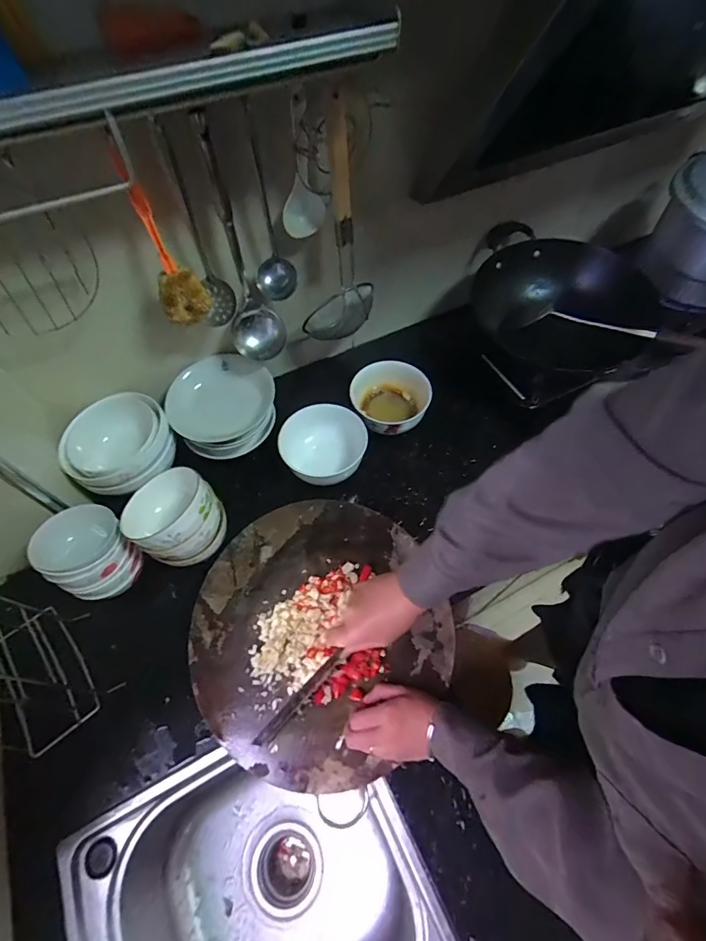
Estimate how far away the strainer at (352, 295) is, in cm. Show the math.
Opposite edges: (344, 92), (316, 341)
Physical size across the line of sight ≈ 40.9 cm
Size in pixels = √((344 − 316)² + (341 − 92)²) = 251 px
Focal length ≈ 420 px
Distance from the camera = focal length × physical size ÷ size in pixels = 420 × 40.9 ÷ 251 = 68.4 cm
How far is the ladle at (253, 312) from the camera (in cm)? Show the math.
Opposite edges: (189, 114), (278, 355)
Physical size across the line of sight ≈ 38.2 cm
Size in pixels = √((278 − 189)² + (355 − 114)²) = 257 px
Distance from the camera = focal length × physical size ÷ size in pixels = 420 × 38.2 ÷ 257 = 62.4 cm
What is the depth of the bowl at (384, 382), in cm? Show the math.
Opposite edges: (349, 396), (432, 396)
Physical size across the line of sight ≈ 16.4 cm
Size in pixels = 432 − 349 = 83 px
Distance from the camera = focal length × physical size ÷ size in pixels = 420 × 16.4 ÷ 83 = 83.0 cm
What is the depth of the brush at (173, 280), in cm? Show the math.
Opposite edges: (108, 134), (201, 322)
Physical size across the line of sight ≈ 27.7 cm
Size in pixels = √((201 − 108)² + (322 − 134)²) = 210 px
Distance from the camera = focal length × physical size ÷ size in pixels = 420 × 27.7 ÷ 210 = 55.4 cm
